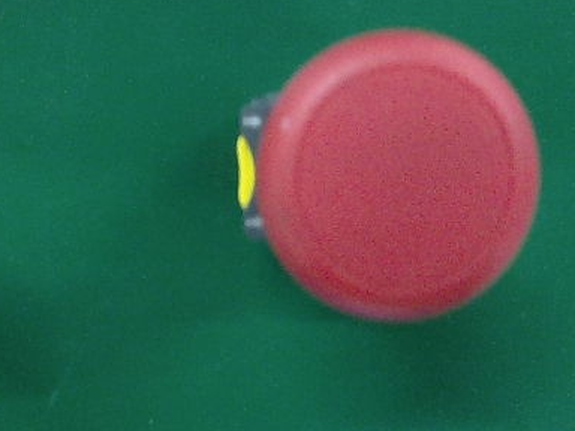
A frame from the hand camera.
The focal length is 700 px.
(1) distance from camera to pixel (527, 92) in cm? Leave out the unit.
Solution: 16.5
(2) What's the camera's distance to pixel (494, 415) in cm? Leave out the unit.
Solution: 17.4
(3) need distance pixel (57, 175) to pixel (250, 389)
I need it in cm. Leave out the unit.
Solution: 6.8
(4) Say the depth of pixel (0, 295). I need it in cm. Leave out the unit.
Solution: 16.0
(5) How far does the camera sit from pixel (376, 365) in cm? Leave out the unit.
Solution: 17.0
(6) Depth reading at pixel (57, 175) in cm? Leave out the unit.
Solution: 15.8
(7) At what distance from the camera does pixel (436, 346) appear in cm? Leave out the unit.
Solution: 17.0
